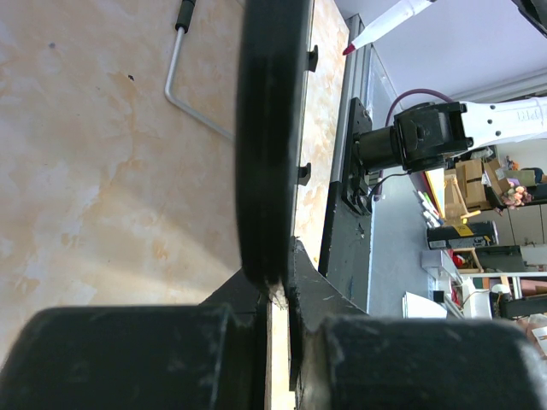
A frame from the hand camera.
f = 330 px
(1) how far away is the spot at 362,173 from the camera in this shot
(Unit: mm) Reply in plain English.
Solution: Roughly 513 mm from the viewpoint.
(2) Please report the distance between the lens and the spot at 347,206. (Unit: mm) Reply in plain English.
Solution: I'd estimate 478 mm.
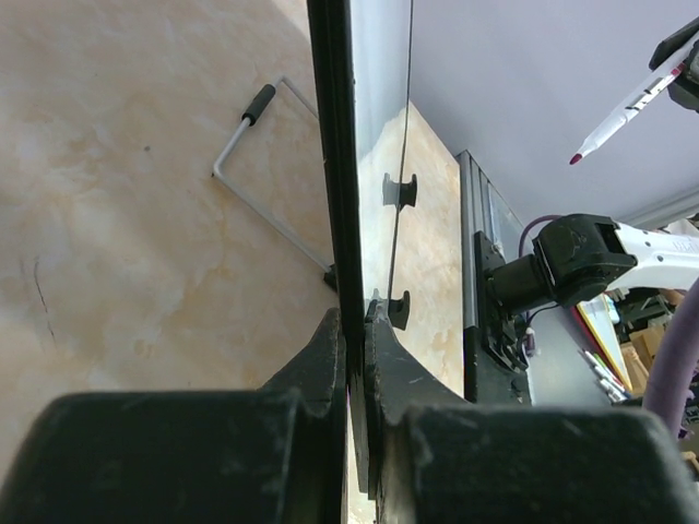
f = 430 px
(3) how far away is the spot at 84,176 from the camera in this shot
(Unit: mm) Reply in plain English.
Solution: Roughly 196 mm from the viewpoint.
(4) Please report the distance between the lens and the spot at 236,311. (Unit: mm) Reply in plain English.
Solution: I'd estimate 231 mm.
